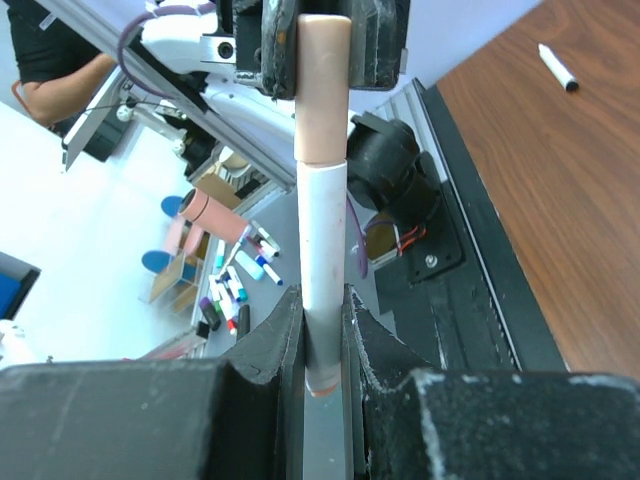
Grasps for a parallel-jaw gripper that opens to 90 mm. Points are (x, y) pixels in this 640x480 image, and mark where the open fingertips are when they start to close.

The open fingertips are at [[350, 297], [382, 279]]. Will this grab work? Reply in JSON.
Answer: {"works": false, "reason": "misses"}

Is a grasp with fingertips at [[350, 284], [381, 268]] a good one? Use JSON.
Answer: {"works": false, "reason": "slips"}

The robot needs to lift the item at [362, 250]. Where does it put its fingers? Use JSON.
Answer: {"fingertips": [[352, 250], [375, 239]]}

